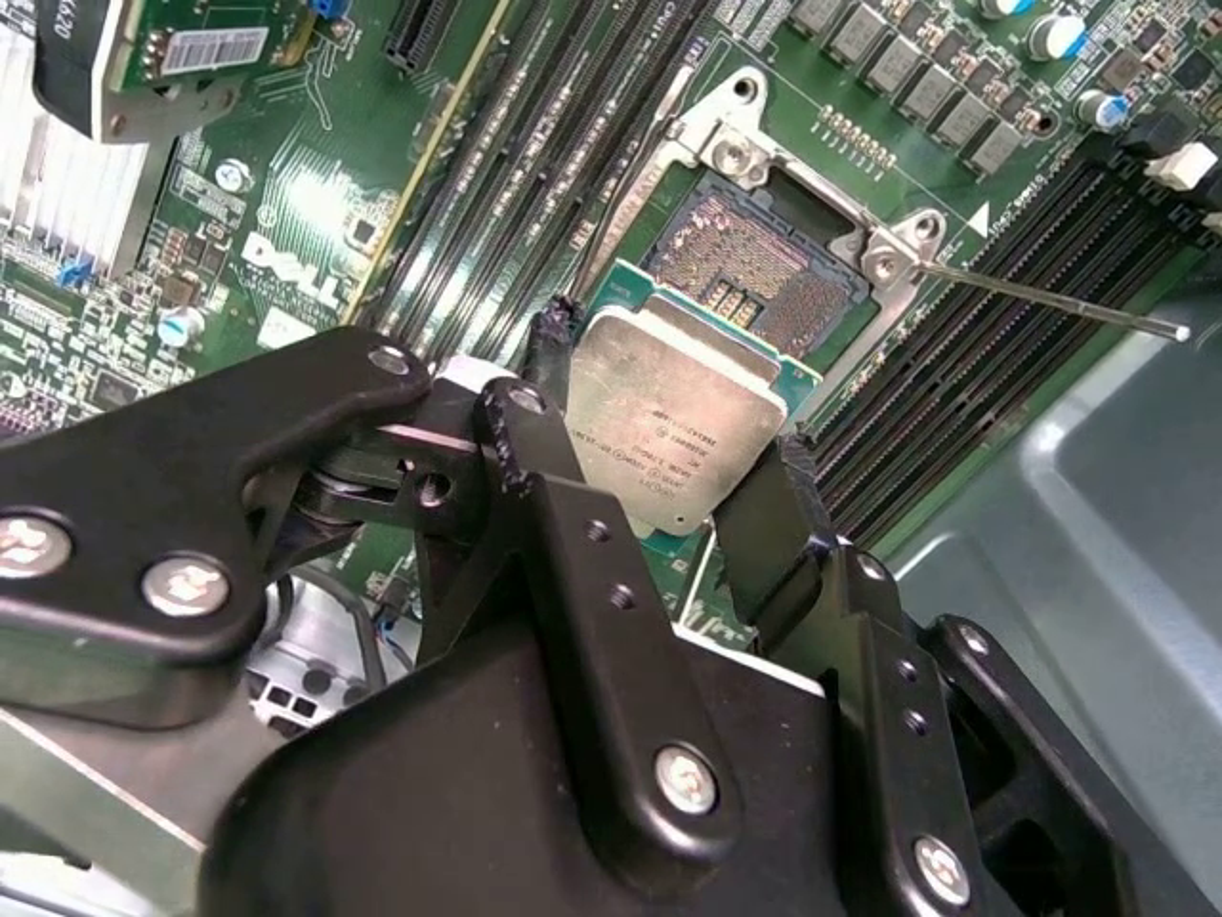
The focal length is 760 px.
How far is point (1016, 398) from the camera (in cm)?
20.4
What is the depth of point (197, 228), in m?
0.19
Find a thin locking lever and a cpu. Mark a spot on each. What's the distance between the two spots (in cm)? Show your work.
Thin locking lever: at (1051, 298), depth ≈ 14.3 cm
Cpu: at (669, 392), depth ≈ 14.1 cm
Difference in the image plane ≈ 7.5 cm
Depth difference = 14.3 - 14.1 = 0.2 cm
Straight-line distance = √(difference in the image plane² + depth difference²) = √(7.5² + 0.2²) = 7.5 cm
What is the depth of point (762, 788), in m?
0.08
